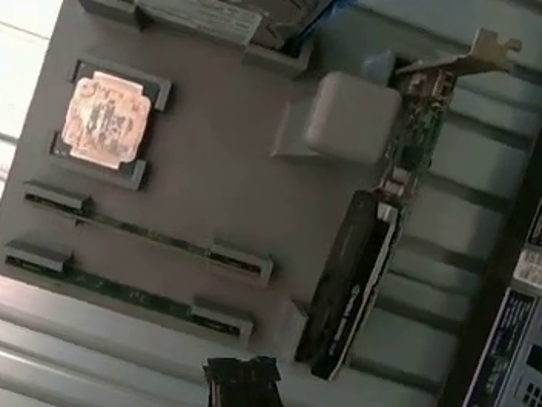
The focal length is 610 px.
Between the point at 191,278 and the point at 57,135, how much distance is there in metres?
0.112

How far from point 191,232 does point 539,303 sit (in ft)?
0.674

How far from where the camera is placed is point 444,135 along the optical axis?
373 mm

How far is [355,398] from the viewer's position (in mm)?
378

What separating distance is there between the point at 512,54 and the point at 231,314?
0.744 feet

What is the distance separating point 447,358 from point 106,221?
0.221 metres

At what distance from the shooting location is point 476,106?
37.4 cm

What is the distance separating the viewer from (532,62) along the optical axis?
37.5cm

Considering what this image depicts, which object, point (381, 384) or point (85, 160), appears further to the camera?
point (381, 384)

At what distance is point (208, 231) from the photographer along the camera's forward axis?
0.351 m

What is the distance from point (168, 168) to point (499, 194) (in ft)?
0.656

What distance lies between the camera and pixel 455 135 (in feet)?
1.227

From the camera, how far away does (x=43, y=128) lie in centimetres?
33.5

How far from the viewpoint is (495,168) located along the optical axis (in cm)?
37.8

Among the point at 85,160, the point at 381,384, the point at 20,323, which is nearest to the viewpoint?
the point at 85,160

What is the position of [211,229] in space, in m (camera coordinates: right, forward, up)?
(-0.035, 0.351, -0.015)

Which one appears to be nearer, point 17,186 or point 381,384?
point 17,186

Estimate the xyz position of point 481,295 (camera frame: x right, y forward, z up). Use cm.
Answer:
(12.2, 37.1, -5.4)

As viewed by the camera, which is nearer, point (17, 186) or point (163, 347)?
point (17, 186)

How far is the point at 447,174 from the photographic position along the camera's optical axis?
0.375 meters

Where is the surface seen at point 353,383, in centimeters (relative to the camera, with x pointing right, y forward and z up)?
(4.9, 37.7, -10.9)

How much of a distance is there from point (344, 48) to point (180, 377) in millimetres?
218

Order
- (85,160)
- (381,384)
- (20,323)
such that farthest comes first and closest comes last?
(381,384) → (20,323) → (85,160)
